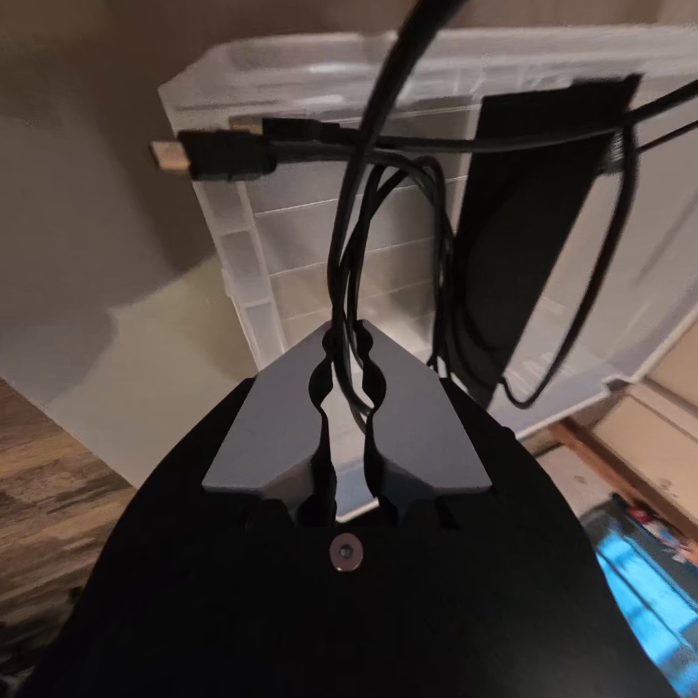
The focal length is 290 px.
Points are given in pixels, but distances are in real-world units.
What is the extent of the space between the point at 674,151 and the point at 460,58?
1.081 ft

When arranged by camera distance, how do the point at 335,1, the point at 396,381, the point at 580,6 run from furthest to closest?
the point at 580,6, the point at 335,1, the point at 396,381

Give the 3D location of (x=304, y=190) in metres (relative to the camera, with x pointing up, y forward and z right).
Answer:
(0.083, 0.154, -0.024)

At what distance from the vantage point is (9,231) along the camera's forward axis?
12.0cm

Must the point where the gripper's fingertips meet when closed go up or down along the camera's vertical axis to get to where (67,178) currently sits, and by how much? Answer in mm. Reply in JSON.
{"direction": "up", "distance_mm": 55}

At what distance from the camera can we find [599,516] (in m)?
3.652

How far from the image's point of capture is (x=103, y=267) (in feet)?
0.462

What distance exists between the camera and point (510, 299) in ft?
0.576

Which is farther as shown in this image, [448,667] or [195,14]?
[195,14]

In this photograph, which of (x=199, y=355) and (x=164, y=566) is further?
(x=199, y=355)

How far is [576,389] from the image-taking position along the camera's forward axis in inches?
9.64

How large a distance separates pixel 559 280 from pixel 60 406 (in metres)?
0.403

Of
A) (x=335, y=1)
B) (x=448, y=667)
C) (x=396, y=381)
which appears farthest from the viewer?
(x=335, y=1)

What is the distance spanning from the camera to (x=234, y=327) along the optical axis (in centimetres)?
18.8

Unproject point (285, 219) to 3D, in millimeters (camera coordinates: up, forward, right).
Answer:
(70, 159, -34)

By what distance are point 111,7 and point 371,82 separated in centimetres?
10.3

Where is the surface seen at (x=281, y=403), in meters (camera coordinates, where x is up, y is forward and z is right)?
(-0.016, 0.086, -0.020)

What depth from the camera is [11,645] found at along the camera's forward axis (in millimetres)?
1725

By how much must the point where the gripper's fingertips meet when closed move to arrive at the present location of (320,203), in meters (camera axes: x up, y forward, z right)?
(0.067, 0.008, -0.016)

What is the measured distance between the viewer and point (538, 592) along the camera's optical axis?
4.5 cm

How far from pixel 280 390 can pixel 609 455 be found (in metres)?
3.777

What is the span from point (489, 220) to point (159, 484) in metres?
0.196

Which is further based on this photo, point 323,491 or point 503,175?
point 323,491

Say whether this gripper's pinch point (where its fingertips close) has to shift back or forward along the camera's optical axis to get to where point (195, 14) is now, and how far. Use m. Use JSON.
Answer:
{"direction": "back", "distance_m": 0.048}

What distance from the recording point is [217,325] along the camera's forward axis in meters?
0.183

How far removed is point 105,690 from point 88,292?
6.39 inches

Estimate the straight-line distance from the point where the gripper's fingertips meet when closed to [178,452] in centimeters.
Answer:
9.9
